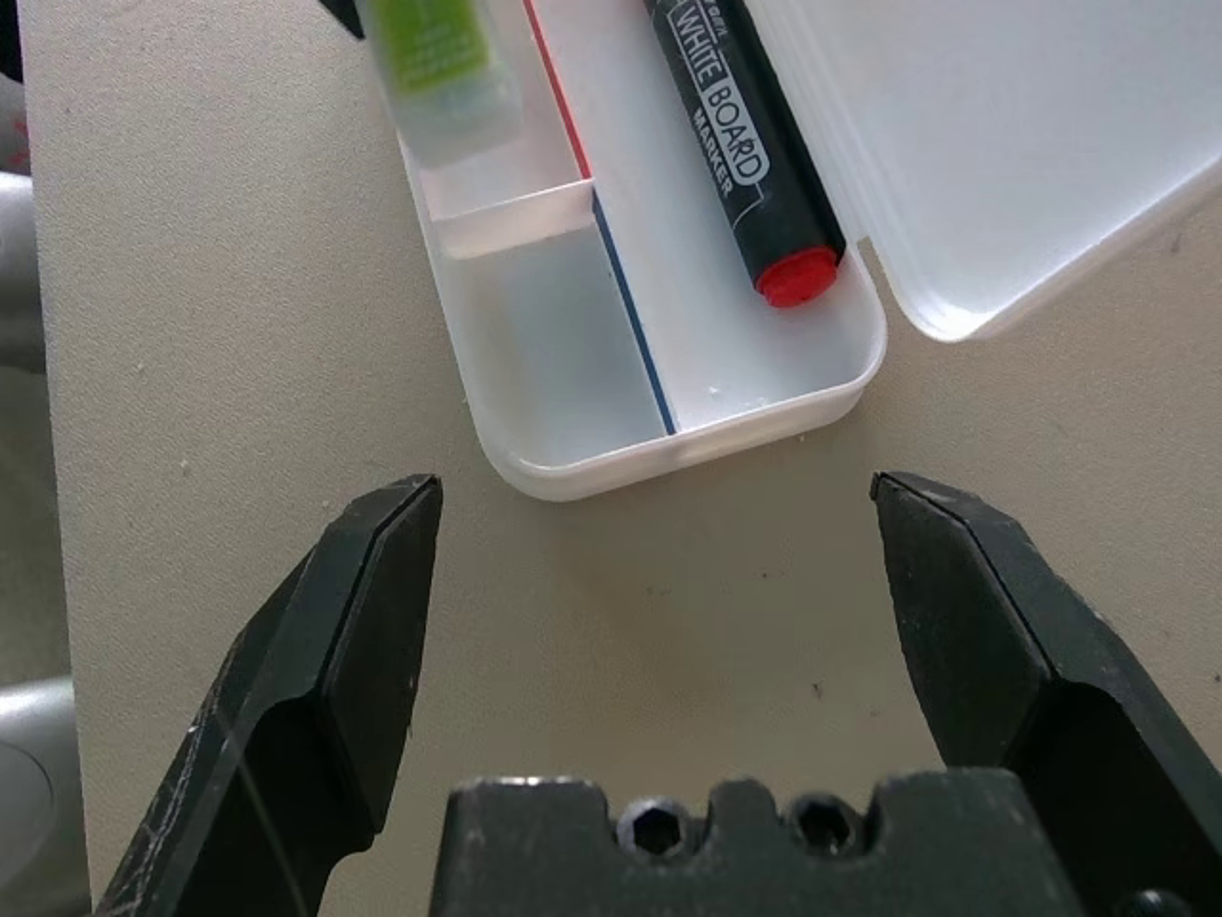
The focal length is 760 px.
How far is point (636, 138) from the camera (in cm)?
17.7
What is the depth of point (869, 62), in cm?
15.2
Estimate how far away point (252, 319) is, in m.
0.177
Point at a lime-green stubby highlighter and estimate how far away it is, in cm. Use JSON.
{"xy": [451, 86], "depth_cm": 15.0}
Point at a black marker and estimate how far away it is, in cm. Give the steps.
Pixel: (774, 201)
Opposite edges: (704, 159), (793, 125)
Size in the image = √((793 - 704)² + (159 - 125)²) = 95 px
Physical size ≈ 2.0 cm
Distance = focal length × physical size / size in the image = 760 × 2.0 / 95 = 16.0 cm
